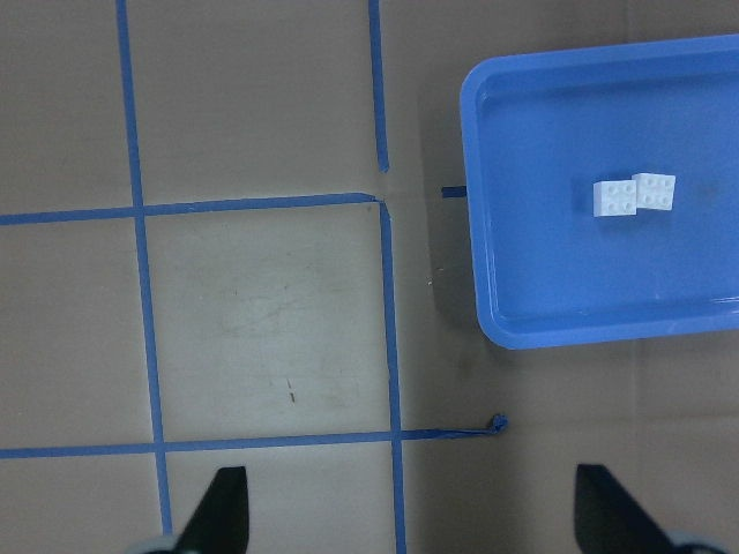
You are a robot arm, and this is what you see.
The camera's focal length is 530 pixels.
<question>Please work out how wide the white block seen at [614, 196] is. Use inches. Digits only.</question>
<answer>1.5</answer>
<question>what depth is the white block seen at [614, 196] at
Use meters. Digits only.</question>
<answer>0.496</answer>
